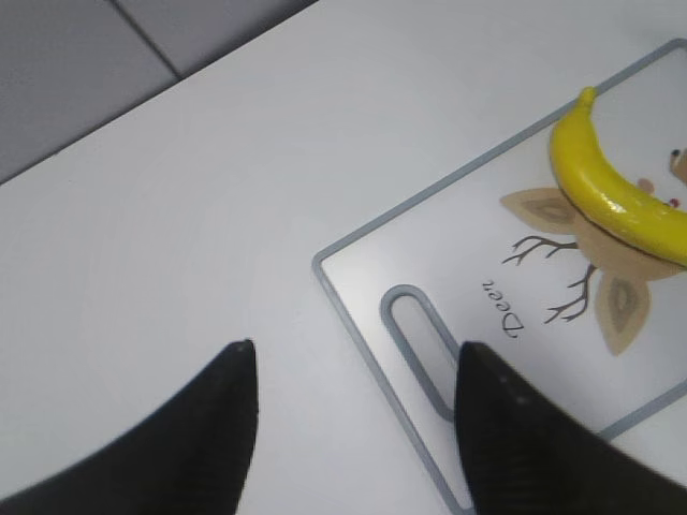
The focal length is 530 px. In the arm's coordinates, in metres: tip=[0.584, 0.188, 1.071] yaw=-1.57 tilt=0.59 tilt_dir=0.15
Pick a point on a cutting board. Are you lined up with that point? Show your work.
Cutting board: pixel (487, 258)
Going straight down, the gripper lands at: (387, 370)
Offset right in the picture ~ 0.079 m
Offset up in the picture ~ 0.086 m
Picture right, in the arm's axes = (cos(yaw), sin(yaw)) = (cos(-1.57), sin(-1.57)) = (0.001, -1.000)
Picture up, in the arm's axes = (-sin(yaw), cos(yaw)) = (1.000, 0.001)
Move = offset right * picture right + offset up * picture up = 0.079 * (0.001, -1.000) + 0.086 * (1.000, 0.001) = (0.086, -0.079) m
Goal = tip + move = (0.584, 0.188) + (0.086, -0.079) = (0.670, 0.109) m
Distance to move = sqrt(0.086**2 + (-0.079)**2) = 0.117 m
Lined up (within 0.02 m)? 0.117 >= 0.02, so no
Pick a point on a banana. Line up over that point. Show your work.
Banana: pixel (638, 219)
Going straight down, the gripper lands at: (387, 370)
Offset right in the picture ~ 0.175 m
Offset up in the picture ~ 0.105 m
Picture right, in the arm's axes = (cos(yaw), sin(yaw)) = (cos(-1.57), sin(-1.57)) = (0.001, -1.000)
Picture up, in the arm's axes = (-sin(yaw), cos(yaw)) = (1.000, 0.001)
Move = offset right * picture right + offset up * picture up = 0.175 * (0.001, -1.000) + 0.105 * (1.000, 0.001) = (0.105, -0.175) m
Goal = tip + move = (0.584, 0.188) + (0.105, -0.175) = (0.689, 0.013) m
Distance to move = sqrt(0.105**2 + (-0.175)**2) = 0.204 m
Lined up before the move (within 0.02 m)? 0.204 >= 0.02, so no
